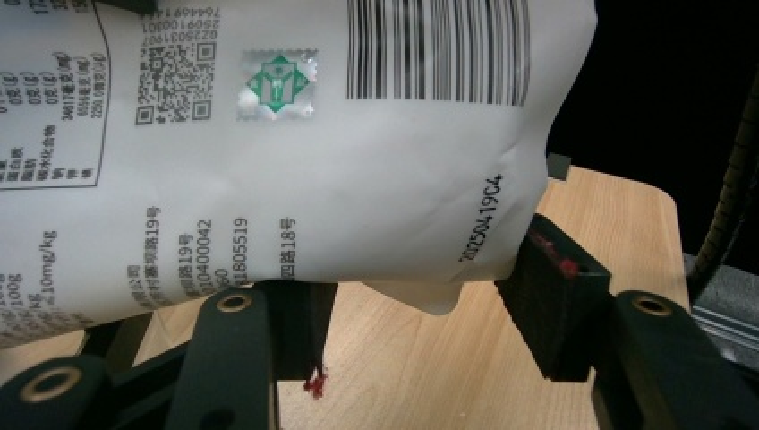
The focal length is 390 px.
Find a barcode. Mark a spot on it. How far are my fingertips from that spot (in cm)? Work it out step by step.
Where the fingertips would meet: pixel (412, 241), depth ≈ 11.4 cm
Barcode: pixel (439, 49), depth ≈ 6.2 cm
Forward = object depth - fingertip depth = 6.2 - 11.4 = -5.2 cm
Right of the fingertips ≈ 0.0 cm
Down from the fingertips ≈ -3.4 cm
Distance = √(forward² + right² + down²) = √((-5.2)² + 0.0² + (-3.4)²) = 6.2 cm
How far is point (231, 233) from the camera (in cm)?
6.1
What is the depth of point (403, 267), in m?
0.07
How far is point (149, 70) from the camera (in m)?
0.06
